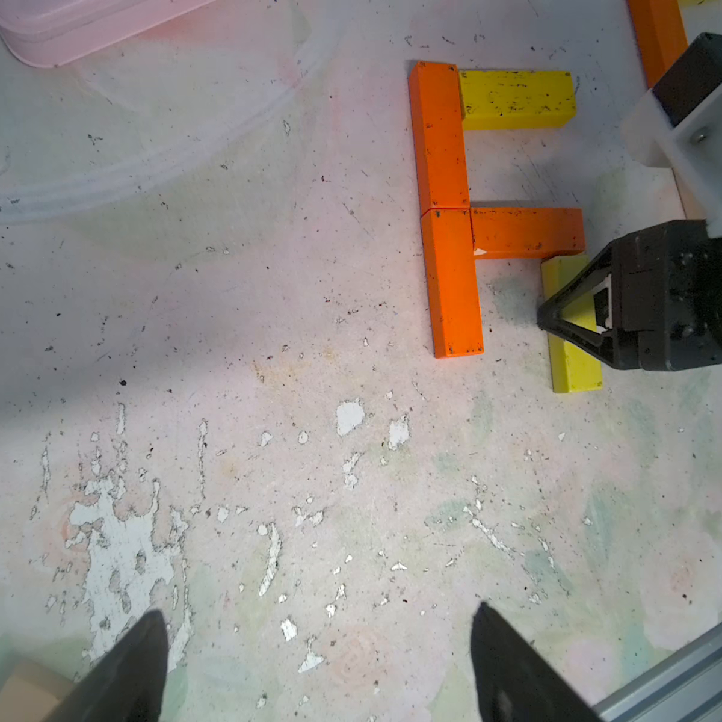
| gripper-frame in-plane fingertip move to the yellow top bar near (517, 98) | right: 5.3 in, then up: 5.0 in |
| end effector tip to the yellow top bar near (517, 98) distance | 12.6 in |
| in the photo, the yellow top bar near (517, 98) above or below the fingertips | above |
